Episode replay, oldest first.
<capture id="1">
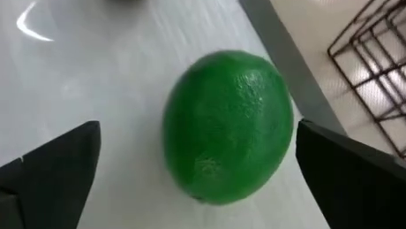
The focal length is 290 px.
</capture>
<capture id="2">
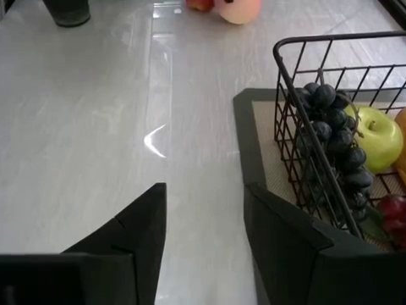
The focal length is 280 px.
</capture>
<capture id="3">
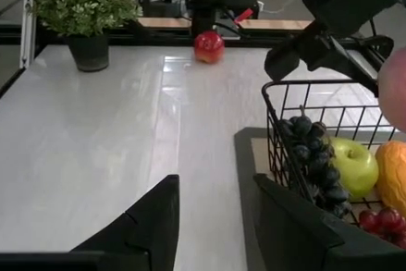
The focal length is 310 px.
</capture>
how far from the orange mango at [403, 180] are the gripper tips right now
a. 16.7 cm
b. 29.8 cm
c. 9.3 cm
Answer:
b. 29.8 cm
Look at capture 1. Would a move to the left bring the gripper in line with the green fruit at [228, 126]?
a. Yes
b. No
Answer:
b. No
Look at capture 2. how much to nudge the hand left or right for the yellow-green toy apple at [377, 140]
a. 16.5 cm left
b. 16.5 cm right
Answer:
b. 16.5 cm right
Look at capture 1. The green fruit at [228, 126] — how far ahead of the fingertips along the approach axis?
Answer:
1.7 cm.
